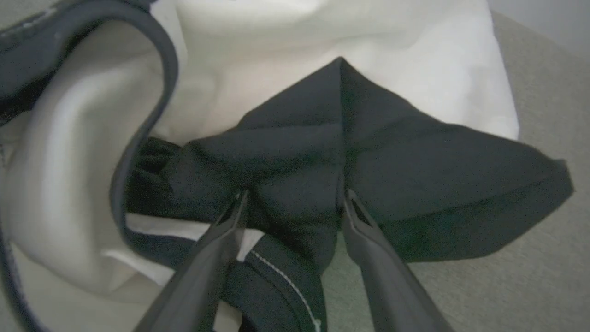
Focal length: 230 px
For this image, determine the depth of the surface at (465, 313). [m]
0.134 m
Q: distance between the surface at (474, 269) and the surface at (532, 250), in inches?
1.7 in
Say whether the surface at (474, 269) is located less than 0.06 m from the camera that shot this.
no
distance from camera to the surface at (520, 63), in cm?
19.6 cm
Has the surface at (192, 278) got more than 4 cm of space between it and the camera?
yes
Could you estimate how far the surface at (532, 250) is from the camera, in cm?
14.2 cm
